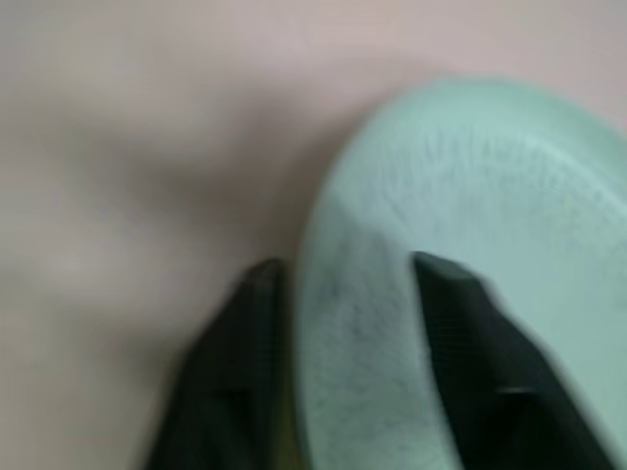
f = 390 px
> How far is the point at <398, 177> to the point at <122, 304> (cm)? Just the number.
8.5
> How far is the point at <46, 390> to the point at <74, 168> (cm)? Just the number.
5.4
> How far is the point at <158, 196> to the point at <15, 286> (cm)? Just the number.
3.8
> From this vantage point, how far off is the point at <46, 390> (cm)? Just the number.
8.2
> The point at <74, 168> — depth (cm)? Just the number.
9.9
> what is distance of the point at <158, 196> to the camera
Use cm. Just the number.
10.4
